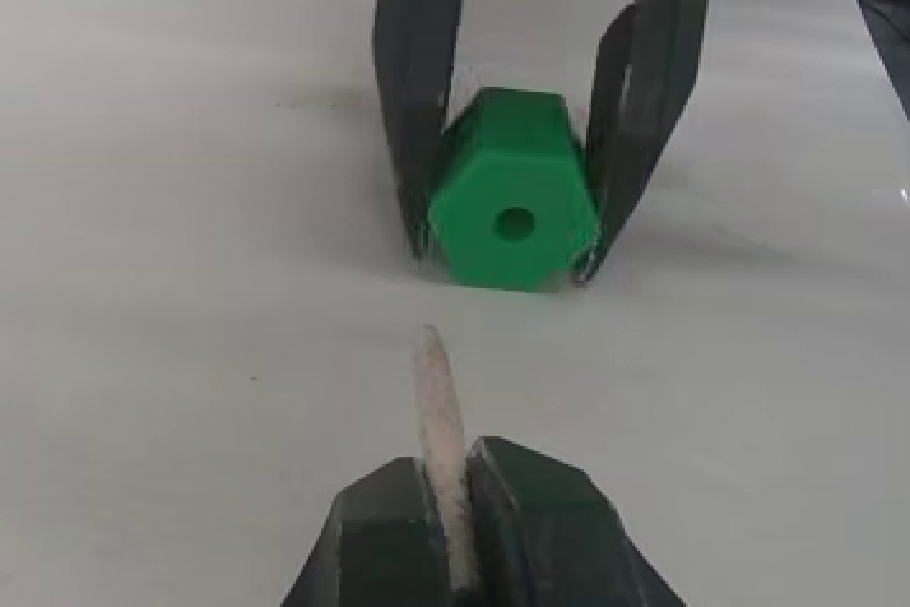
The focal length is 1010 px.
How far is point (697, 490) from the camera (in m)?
0.154
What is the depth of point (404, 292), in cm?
18.8
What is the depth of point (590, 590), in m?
0.070
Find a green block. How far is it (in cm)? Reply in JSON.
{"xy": [511, 207], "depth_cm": 17.9}
